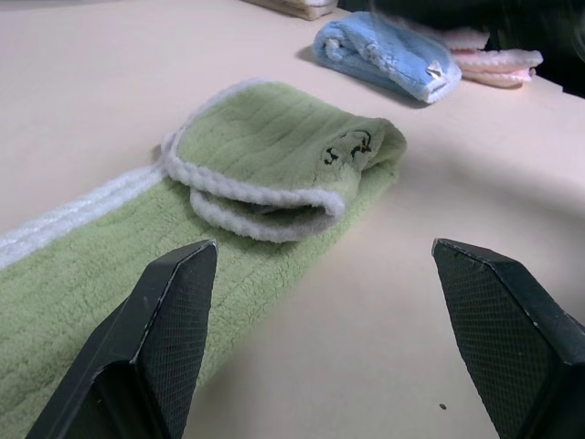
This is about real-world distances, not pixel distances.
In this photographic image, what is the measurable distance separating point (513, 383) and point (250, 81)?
23.5cm

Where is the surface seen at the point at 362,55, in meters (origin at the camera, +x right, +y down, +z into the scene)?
(0.077, -0.184, 0.396)

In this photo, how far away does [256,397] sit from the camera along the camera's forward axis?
133 mm

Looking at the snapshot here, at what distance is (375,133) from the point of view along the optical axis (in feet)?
0.701

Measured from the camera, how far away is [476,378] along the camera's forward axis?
8.2 centimetres

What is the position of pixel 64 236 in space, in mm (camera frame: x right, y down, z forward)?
(-108, 7, 168)

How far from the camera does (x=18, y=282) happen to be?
146 millimetres

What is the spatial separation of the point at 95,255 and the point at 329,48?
1.159ft

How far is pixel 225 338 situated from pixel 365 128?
0.467 ft

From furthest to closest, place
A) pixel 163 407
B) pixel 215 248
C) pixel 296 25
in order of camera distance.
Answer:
pixel 296 25 > pixel 215 248 > pixel 163 407

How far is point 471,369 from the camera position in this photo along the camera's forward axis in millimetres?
84

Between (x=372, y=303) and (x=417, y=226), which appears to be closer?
(x=372, y=303)

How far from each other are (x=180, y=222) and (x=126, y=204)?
3.2 cm

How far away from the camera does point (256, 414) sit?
0.128 m

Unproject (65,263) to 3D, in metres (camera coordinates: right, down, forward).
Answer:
(-0.100, 0.019, 0.156)

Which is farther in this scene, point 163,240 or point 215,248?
point 163,240

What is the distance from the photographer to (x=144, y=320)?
6.2cm

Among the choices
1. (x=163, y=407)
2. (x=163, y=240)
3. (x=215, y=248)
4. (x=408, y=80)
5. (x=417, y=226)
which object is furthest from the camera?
(x=408, y=80)

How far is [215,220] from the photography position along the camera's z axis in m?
0.182

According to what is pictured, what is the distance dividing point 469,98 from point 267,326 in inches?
15.99

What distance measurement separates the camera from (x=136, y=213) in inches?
7.33

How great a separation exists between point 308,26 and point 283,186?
47.0 cm

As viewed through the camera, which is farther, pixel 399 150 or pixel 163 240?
pixel 399 150
